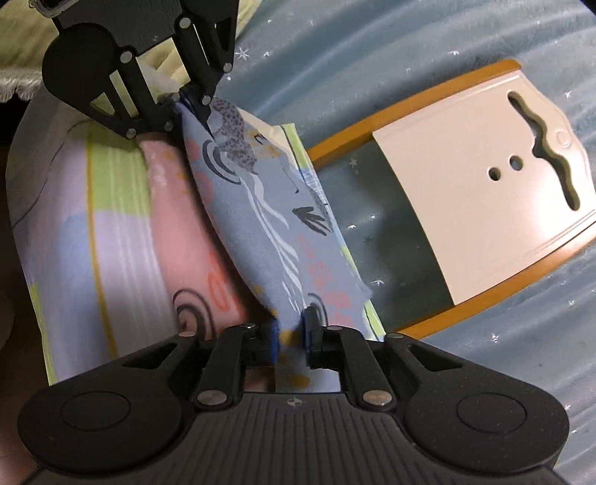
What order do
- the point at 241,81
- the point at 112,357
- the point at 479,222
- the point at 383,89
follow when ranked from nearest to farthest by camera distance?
the point at 112,357 → the point at 479,222 → the point at 383,89 → the point at 241,81

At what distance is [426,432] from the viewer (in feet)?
0.138

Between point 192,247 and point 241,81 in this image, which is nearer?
point 192,247

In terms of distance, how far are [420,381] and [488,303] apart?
403mm

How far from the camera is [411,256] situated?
48.5 cm

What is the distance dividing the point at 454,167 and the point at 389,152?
0.390 ft

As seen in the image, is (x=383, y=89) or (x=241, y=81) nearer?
(x=383, y=89)

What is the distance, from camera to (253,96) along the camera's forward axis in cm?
56.8

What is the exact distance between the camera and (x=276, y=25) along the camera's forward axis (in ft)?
1.592

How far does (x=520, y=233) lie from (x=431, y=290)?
0.642 feet

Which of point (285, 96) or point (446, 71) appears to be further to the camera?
point (285, 96)

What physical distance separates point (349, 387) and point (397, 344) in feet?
0.089

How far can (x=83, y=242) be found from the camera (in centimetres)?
11.1

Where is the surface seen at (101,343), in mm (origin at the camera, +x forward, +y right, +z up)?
(98, -85, -41)

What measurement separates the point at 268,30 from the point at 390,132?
0.383 metres

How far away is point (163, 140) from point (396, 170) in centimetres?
38.8

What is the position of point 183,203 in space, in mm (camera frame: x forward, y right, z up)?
(164, -68, 30)

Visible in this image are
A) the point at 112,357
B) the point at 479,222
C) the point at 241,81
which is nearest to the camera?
the point at 112,357

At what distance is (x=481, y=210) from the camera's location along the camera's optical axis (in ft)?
1.223

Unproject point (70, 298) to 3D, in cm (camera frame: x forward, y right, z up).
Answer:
(9.5, -10.0, -2.1)

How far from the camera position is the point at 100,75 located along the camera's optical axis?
0.100m

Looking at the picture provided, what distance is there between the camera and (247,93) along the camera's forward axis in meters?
0.569

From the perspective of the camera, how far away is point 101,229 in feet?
0.401
